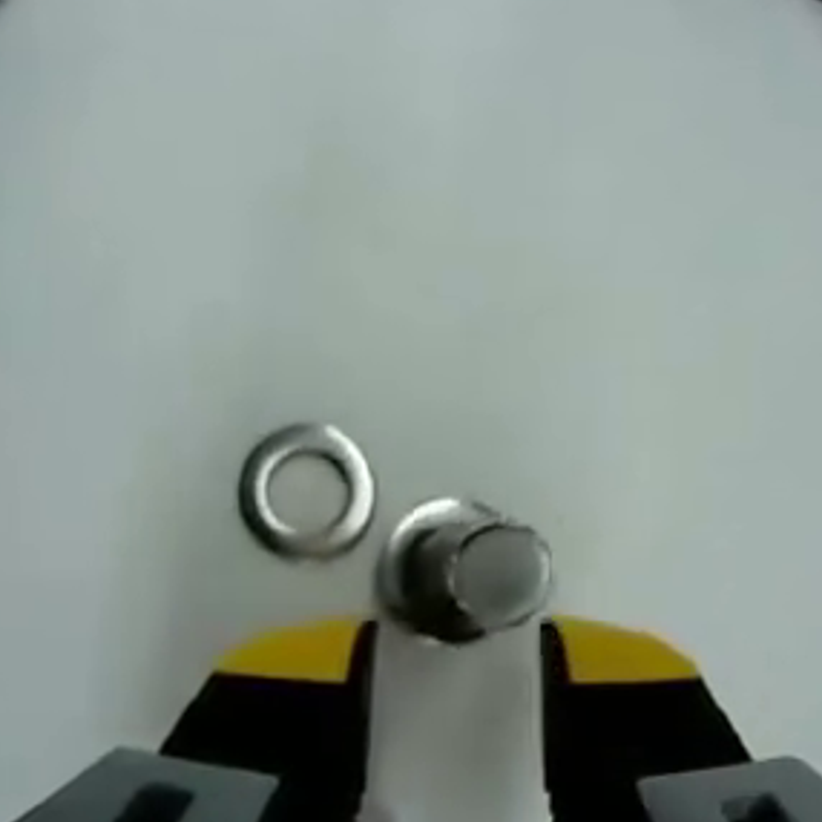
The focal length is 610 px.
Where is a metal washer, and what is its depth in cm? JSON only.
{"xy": [294, 444], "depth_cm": 15.8}
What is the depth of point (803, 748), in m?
0.14
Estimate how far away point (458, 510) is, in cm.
15.8
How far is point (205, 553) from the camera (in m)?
0.15
